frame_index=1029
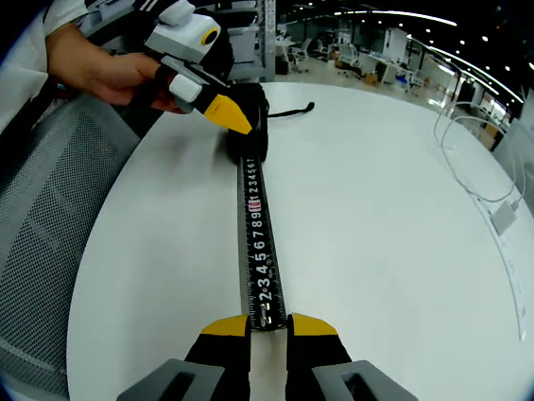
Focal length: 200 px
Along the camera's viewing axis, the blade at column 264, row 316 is 10.5 centimeters out.
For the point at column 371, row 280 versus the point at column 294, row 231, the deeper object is the point at column 294, row 231.
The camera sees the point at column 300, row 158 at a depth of 24.4 centimeters.
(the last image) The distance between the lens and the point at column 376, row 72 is 311.1 centimeters.
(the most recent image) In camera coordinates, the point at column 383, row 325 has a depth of 11.3 centimeters.
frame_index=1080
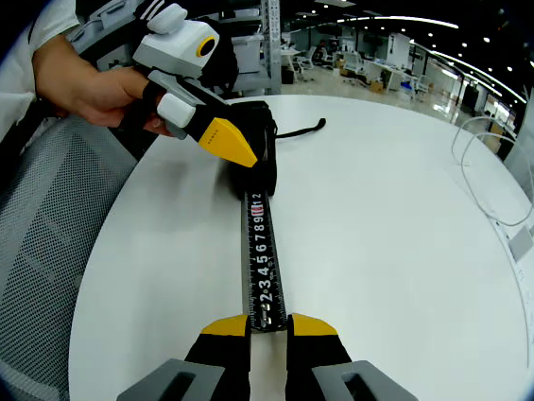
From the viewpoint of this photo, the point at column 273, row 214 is 19.4 centimeters away.
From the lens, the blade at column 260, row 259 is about 13.6 centimeters away.
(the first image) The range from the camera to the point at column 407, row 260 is 14.8 centimeters.
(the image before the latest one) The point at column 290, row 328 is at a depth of 8.7 centimeters.
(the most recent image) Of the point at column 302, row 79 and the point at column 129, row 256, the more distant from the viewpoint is the point at column 302, row 79.
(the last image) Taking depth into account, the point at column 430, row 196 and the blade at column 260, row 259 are 23.6 centimeters apart.
